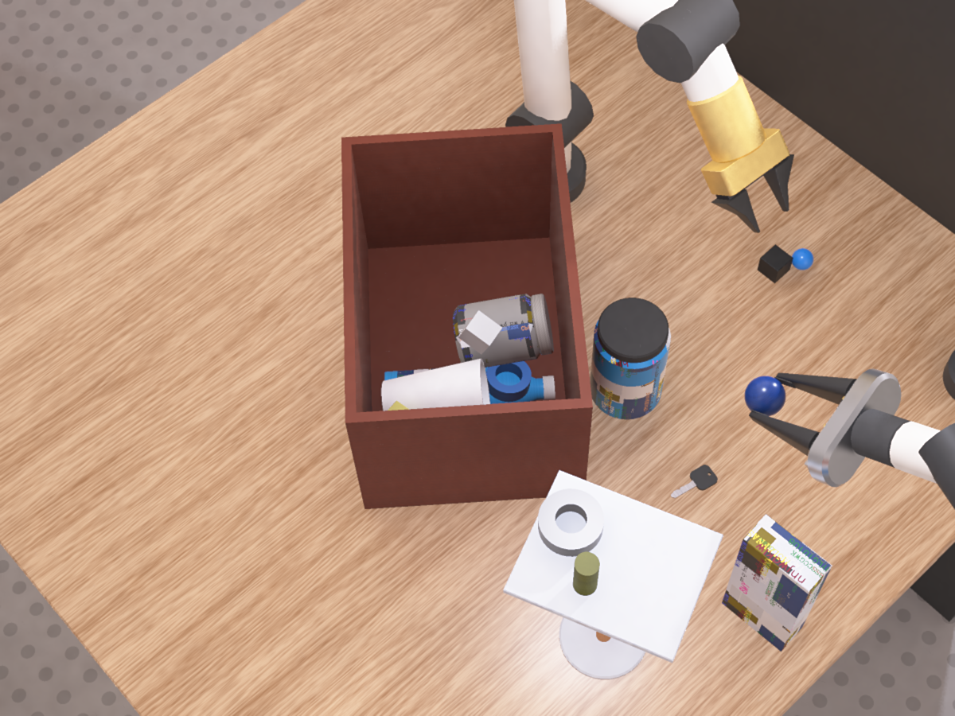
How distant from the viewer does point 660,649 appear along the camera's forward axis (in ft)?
4.583

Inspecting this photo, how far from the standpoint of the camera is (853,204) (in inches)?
75.63

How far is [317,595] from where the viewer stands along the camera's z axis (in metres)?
1.668

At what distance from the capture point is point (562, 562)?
1.444 meters

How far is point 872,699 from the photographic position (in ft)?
8.203

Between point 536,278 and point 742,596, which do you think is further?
point 536,278

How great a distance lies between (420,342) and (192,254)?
33.3 centimetres

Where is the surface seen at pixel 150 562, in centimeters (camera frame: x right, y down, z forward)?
(-37.9, 23.8, 169.3)

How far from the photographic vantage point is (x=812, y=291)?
1.855 metres

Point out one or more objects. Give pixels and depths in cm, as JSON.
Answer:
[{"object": "block", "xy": [774, 263], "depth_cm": 184.3}]

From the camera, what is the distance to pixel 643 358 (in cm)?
164.6

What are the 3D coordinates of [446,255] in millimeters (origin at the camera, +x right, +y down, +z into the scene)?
(-40, -133, 1894)

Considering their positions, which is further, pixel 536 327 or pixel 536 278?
pixel 536 278

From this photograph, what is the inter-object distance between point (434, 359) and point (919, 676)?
3.962 ft

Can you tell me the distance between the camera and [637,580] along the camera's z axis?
143.3 centimetres

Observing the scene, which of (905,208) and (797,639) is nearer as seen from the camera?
(797,639)

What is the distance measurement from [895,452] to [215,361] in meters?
0.858

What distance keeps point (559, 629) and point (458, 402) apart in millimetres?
280
